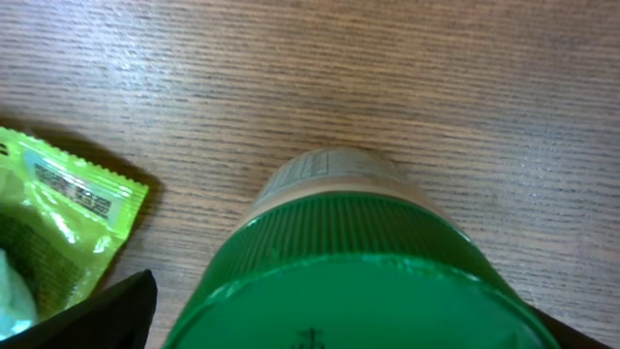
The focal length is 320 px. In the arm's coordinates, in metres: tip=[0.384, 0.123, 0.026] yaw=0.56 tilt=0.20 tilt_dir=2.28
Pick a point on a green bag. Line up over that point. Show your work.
Green bag: at (70, 204)
Going straight down, the gripper lands at: (310, 237)
Gap right in the picture ≈ -0.096 m
Gap up in the picture ≈ 0.014 m
Picture right, in the arm's axes = (cos(yaw), sin(yaw)) = (cos(0.56), sin(0.56)) = (0.847, 0.531)
Picture up, in the arm's axes = (-sin(yaw), cos(yaw)) = (-0.531, 0.847)
Move = gap right × picture right + gap up × picture up = -0.096 × (0.847, 0.531) + 0.014 × (-0.531, 0.847) = (-0.089, -0.039) m
New position = tip + move = (0.384, 0.123) + (-0.089, -0.039) = (0.295, 0.084) m
Distance to move = √((-0.089)² + (-0.039)²) = 0.097 m
Lined up before the move (within 0.02 m)? 0.097 ≥ 0.02, so no
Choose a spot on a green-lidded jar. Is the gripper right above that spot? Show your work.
Green-lidded jar: at (347, 268)
Going straight down, the gripper lands at: (310, 237)
Gap right in the picture ≈ 0.007 m
Gap up in the picture ≈ 0.034 m (measured parallel to the ground, though from here the point appears below the landing spot)
Picture right, in the arm's axes = (cos(yaw), sin(yaw)) = (cos(0.56), sin(0.56)) = (0.847, 0.531)
Picture up, in the arm's axes = (-sin(yaw), cos(yaw)) = (-0.531, 0.847)
Move = gap right × picture right + gap up × picture up = 0.007 × (0.847, 0.531) + 0.034 × (-0.531, 0.847) = (-0.012, 0.033) m
New position = tip + move = (0.384, 0.123) + (-0.012, 0.033) = (0.372, 0.156) m
Distance to move = √((-0.012)² + 0.033²) = 0.035 m
Lined up (within 0.02 m)? 0.035 ≥ 0.02, so no
